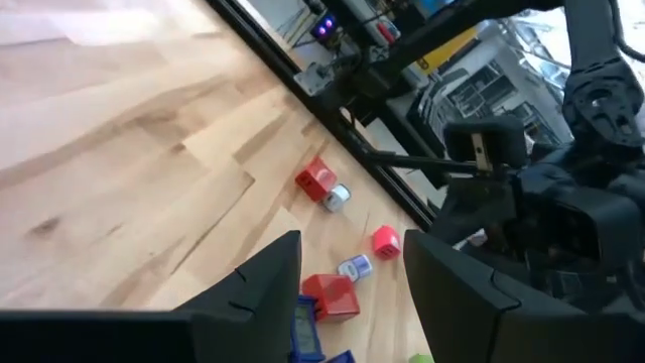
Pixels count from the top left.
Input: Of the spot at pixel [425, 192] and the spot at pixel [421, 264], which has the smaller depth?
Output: spot at pixel [421, 264]
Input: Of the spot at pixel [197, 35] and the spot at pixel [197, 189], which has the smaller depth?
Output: spot at pixel [197, 189]
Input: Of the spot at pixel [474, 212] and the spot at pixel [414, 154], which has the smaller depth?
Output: spot at pixel [474, 212]
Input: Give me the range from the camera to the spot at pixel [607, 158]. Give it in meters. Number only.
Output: 0.285
